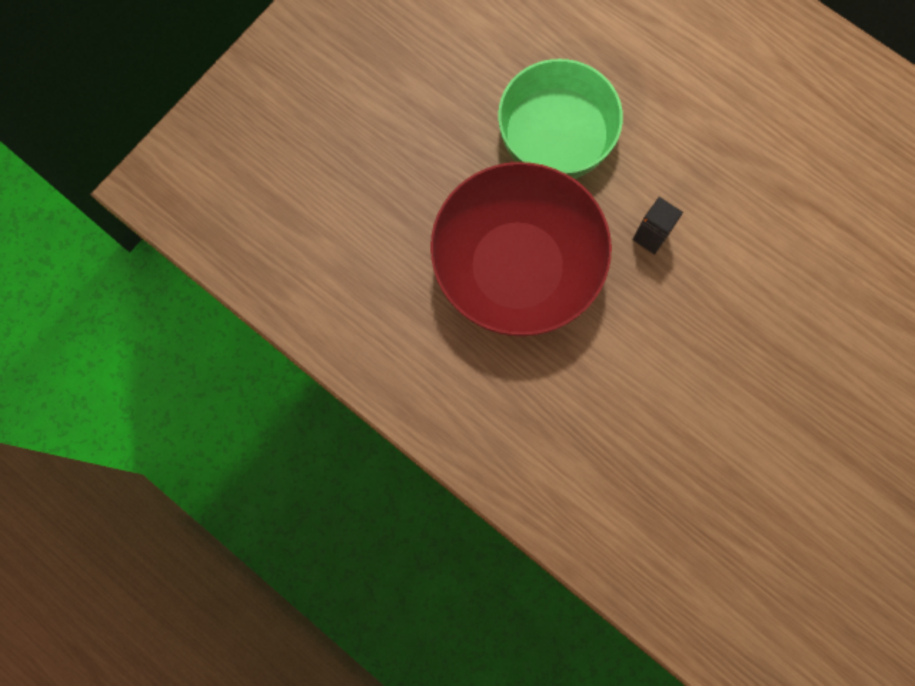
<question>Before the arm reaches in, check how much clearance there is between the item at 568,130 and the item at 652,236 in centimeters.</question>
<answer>5.3 centimetres</answer>
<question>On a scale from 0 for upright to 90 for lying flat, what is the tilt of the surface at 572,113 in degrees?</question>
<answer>90 deg</answer>
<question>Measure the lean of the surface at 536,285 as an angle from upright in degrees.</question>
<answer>90 deg</answer>
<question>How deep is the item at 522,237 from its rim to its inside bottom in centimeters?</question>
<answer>4.5 centimetres</answer>
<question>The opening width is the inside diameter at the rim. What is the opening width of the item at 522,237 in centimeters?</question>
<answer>12.8 centimetres</answer>
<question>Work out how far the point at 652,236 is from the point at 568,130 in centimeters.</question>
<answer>11.8 centimetres</answer>
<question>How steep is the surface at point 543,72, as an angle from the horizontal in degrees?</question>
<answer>80 deg</answer>
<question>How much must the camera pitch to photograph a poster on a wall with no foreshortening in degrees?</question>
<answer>77 deg</answer>
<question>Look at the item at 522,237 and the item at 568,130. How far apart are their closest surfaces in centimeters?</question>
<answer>0.4 centimetres</answer>
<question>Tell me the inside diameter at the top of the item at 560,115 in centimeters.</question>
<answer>9.2 centimetres</answer>
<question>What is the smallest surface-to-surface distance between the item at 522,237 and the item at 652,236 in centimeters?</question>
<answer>2.6 centimetres</answer>
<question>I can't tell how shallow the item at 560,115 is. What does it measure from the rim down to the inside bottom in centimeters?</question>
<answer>3.1 centimetres</answer>
